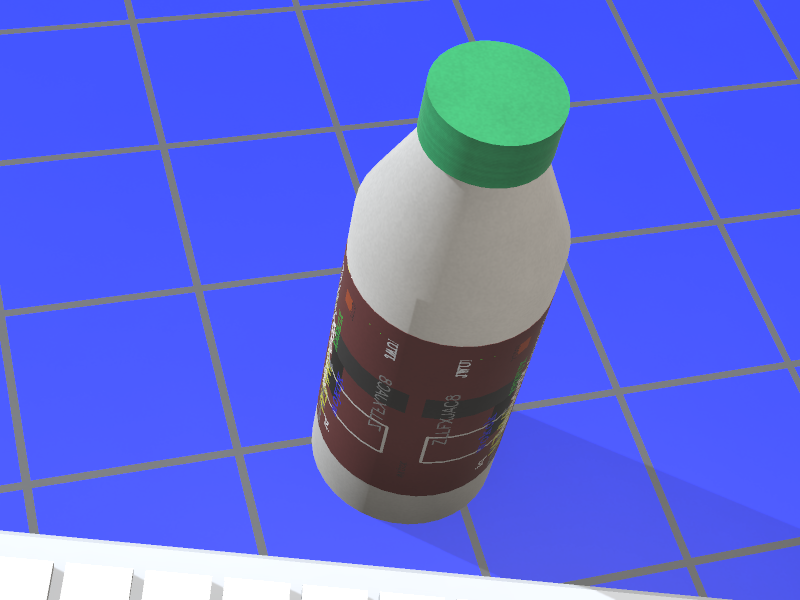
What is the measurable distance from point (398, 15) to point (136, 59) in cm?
9.2

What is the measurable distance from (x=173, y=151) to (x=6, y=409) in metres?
0.104

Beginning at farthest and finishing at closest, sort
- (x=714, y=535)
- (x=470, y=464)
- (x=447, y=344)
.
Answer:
1. (x=714, y=535)
2. (x=470, y=464)
3. (x=447, y=344)

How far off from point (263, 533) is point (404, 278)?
10.1 cm

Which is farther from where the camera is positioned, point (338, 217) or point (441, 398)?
point (338, 217)

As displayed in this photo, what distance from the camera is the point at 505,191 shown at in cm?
32.5

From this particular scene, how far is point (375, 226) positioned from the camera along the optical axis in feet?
1.117

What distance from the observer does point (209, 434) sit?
421 mm

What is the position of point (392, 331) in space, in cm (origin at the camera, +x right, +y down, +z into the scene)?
(-0.2, 0.7, 35.1)

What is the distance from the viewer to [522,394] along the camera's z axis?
0.443m

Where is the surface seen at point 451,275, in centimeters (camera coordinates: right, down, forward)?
(1.1, -0.5, 33.4)

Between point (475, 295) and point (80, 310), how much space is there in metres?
0.148

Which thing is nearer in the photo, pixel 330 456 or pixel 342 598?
pixel 342 598

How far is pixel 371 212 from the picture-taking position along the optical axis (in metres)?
0.342

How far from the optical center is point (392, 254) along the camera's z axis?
1.107 ft

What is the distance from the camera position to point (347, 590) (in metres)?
0.380

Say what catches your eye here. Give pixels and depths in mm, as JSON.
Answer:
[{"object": "bottle", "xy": [445, 288], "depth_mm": 335}]

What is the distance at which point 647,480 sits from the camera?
432 mm
